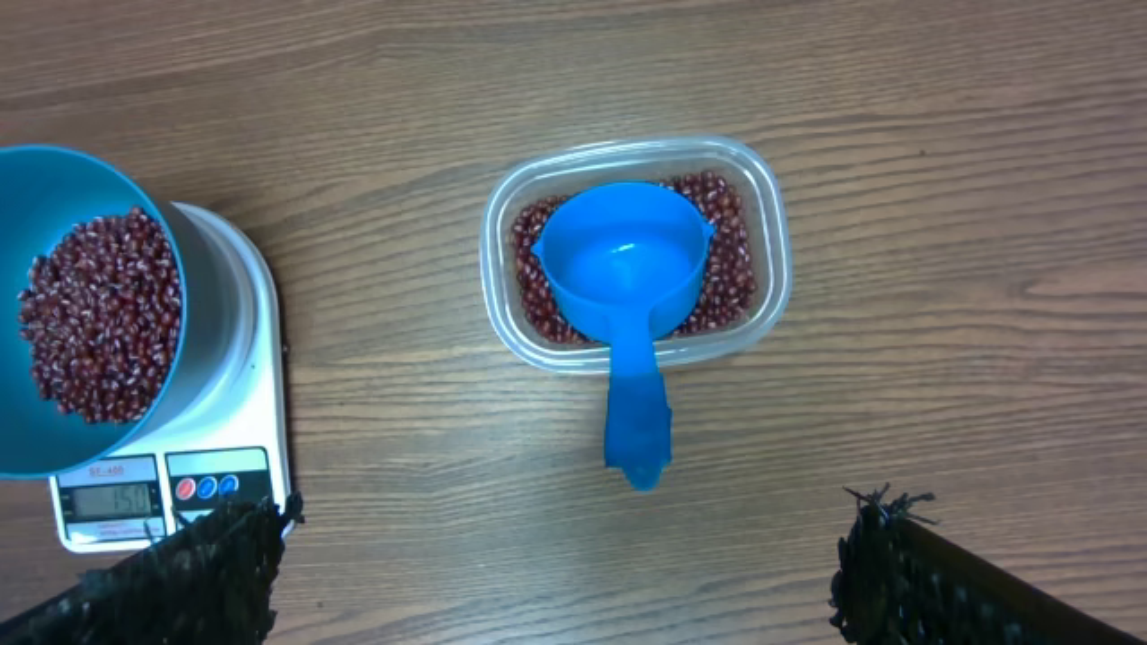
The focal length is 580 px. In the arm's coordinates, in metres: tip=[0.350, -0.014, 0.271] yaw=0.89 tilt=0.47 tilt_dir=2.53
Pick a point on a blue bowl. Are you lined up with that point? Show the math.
Blue bowl: at (65, 189)
Where the gripper would land: (586, 390)
Gap right in the picture ≈ -0.295 m
Gap up in the picture ≈ 0.116 m
Picture right, in the arm's axes = (cos(yaw), sin(yaw)) = (cos(0.89), sin(0.89)) = (0.629, 0.777)
Picture up, in the arm's axes = (-sin(yaw), cos(yaw)) = (-0.777, 0.629)
Move = gap right × picture right + gap up × picture up = -0.295 × (0.629, 0.777) + 0.116 × (-0.777, 0.629) = (-0.276, -0.156) m
Target = tip + move = (0.350, -0.014) + (-0.276, -0.156) = (0.074, -0.170) m
Length of the move = √((-0.276)² + (-0.156)²) = 0.317 m
Lined up (within 0.02 m)? 0.317 ≥ 0.02, so no
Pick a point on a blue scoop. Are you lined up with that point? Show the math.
Blue scoop: at (622, 242)
Where the gripper would land: (586, 390)
Gap right in the picture ≈ 0.021 m
Gap up in the picture ≈ 0.088 m
Picture right, in the arm's axes = (cos(yaw), sin(yaw)) = (cos(0.89), sin(0.89)) = (0.629, 0.777)
Picture up, in the arm's axes = (-sin(yaw), cos(yaw)) = (-0.777, 0.629)
Move = gap right × picture right + gap up × picture up = 0.021 × (0.629, 0.777) + 0.088 × (-0.777, 0.629) = (-0.055, 0.072) m
Target = tip + move = (0.350, -0.014) + (-0.055, 0.072) = (0.295, 0.058) m
Length of the move = √((-0.055)² + 0.072²) = 0.091 m
Lined up (within 0.02 m)? 0.091 ≥ 0.02, so no
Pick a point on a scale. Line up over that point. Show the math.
Scale: at (208, 459)
Where the gripper would land: (586, 390)
Gap right in the picture ≈ -0.239 m
Gap up in the picture ≈ -0.045 m
Picture right, in the arm's axes = (cos(yaw), sin(yaw)) = (cos(0.89), sin(0.89)) = (0.629, 0.777)
Picture up, in the arm's axes = (-sin(yaw), cos(yaw)) = (-0.777, 0.629)
Move = gap right × picture right + gap up × picture up = -0.239 × (0.629, 0.777) + (-0.045) × (-0.777, 0.629) = (-0.115, -0.214) m
Target = tip + move = (0.350, -0.014) + (-0.115, -0.214) = (0.235, -0.228) m
Length of the move = √((-0.115)² + (-0.214)²) = 0.243 m
Lined up to begin with (within 0.02 m)? 0.243 ≥ 0.02, so no
